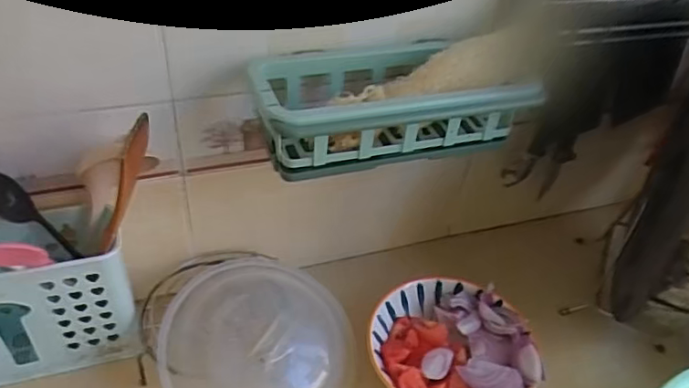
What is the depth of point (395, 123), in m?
0.48
